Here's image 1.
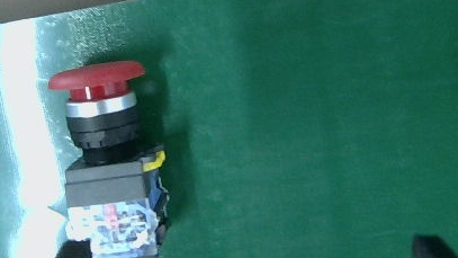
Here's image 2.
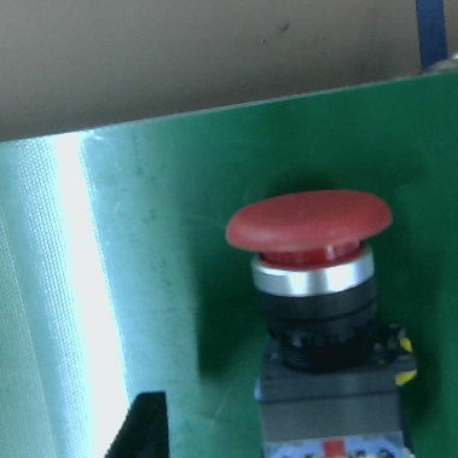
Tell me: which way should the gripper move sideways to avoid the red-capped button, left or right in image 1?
Right.

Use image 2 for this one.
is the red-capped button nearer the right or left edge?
Right.

